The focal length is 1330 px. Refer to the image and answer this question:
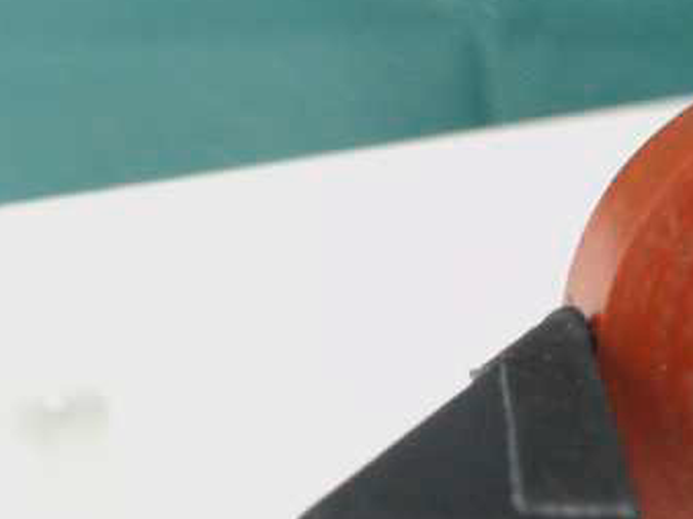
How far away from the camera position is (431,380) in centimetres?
25.4

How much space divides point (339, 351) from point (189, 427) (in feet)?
0.102

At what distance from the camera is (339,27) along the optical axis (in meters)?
0.273

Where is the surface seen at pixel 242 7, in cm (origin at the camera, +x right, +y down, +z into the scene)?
(-2.1, -5.1, 27.1)

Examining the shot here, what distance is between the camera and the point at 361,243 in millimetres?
229

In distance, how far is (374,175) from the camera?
21.9 cm

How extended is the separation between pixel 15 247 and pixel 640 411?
0.340 feet

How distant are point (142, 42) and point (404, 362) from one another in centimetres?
8.2

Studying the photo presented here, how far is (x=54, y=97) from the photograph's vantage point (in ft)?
0.858

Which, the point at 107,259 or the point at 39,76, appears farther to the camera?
the point at 39,76

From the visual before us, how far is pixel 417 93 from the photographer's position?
271mm

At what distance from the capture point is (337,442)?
0.817 ft

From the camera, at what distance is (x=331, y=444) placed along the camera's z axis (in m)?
0.249

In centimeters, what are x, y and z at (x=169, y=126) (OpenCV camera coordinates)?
(-3.4, -2.6, 26.3)

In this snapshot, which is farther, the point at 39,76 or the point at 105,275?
the point at 39,76

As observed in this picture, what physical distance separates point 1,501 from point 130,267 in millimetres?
48

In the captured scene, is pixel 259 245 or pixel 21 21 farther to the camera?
pixel 21 21

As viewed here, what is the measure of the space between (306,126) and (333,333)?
0.044 m

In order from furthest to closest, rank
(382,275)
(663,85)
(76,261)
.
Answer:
(663,85), (382,275), (76,261)

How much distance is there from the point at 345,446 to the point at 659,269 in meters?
0.110

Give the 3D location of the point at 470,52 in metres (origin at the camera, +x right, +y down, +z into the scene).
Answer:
(0.026, -0.043, 0.275)

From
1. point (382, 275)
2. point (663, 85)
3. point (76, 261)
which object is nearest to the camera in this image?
point (76, 261)

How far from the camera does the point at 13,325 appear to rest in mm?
221
